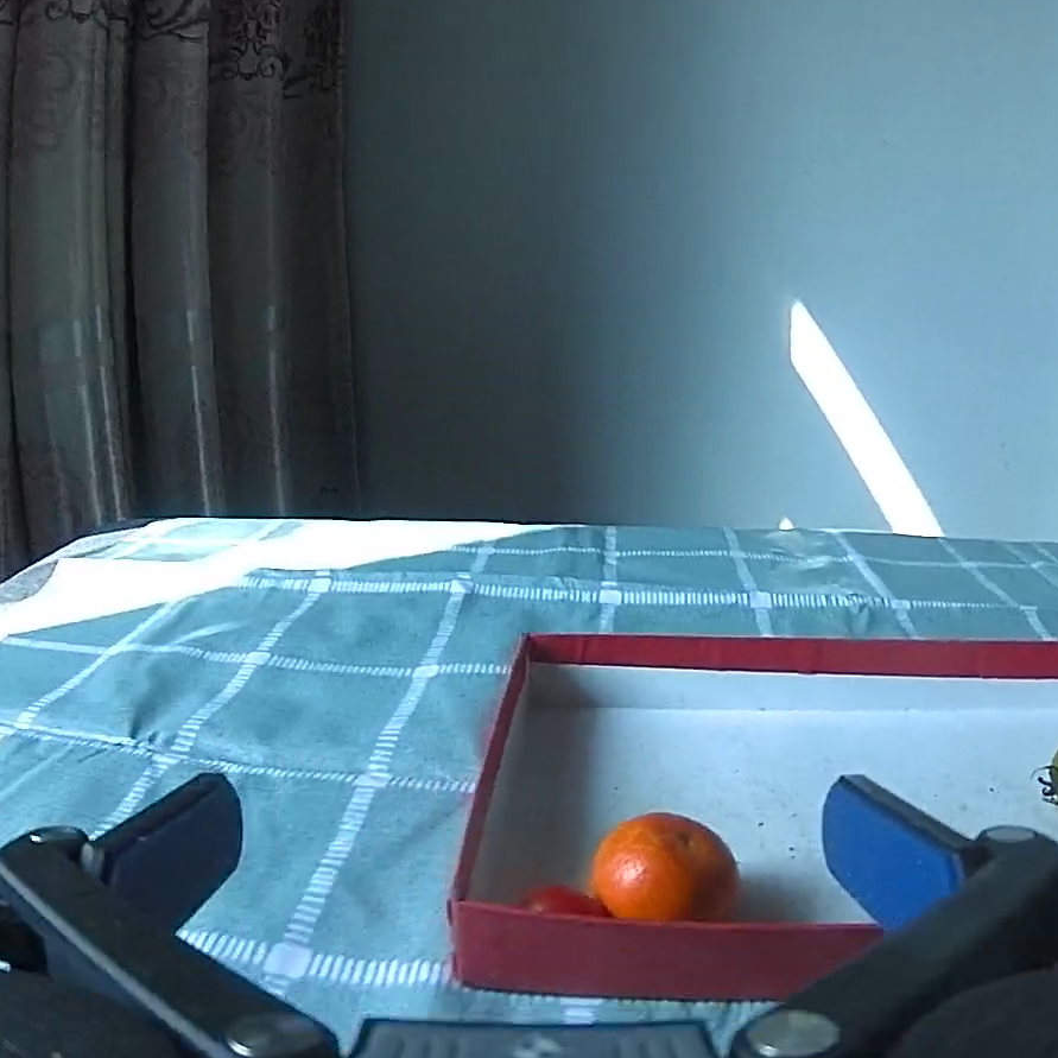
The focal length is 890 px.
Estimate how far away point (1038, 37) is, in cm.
87.2
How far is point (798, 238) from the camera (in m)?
1.08
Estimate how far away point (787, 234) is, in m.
1.08
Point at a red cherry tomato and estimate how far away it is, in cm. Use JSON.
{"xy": [550, 900], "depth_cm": 23.4}
